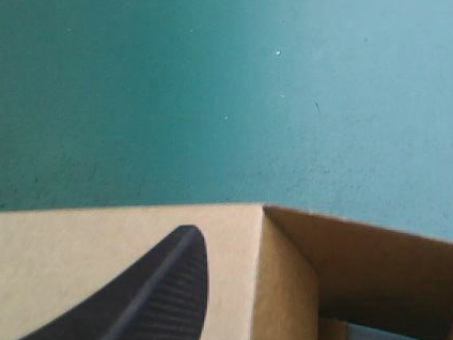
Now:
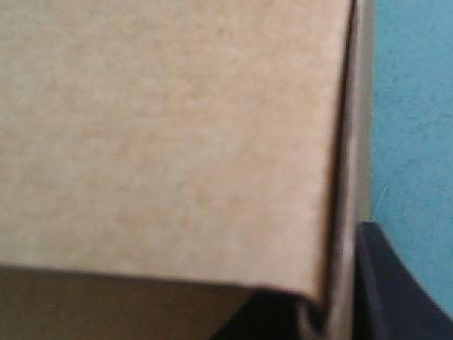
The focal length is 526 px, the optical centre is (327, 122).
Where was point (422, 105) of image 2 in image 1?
[288, 175]
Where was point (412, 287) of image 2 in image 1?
on the gripper
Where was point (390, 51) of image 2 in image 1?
[265, 146]
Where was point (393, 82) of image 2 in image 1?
[269, 165]
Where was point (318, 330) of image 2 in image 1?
on the gripper
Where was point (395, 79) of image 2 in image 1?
[270, 162]
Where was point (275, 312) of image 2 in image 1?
on the gripper
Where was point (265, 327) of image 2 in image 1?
on the gripper
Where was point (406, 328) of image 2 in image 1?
on the gripper
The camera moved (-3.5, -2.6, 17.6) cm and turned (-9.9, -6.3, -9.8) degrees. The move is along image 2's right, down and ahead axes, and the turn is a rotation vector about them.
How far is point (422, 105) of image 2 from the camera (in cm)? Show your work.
Same point in image 1: (288, 175)
Lens distortion: small
Without the rotation = (288, 175) rotated by (9.9, 6.3, 9.8) degrees = (345, 82)
Disparity in x = 345 − 422 = -77 px
Pixels from centre = 345 − 327 = 18 px
Depth = (focal length × move right − pixels from centre × move ahead) ÷ disparity = (526 × (-3.5) − 18 × 17.6) ÷ (-77) = (-1841 − 316.8) ÷ (-77) = -2157.8 ÷ (-77) = 28.0 cm
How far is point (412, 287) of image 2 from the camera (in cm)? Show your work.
Same point in image 1: it moves with the camera, so can't triangulate
Estimated depth ≈ 9.1 cm
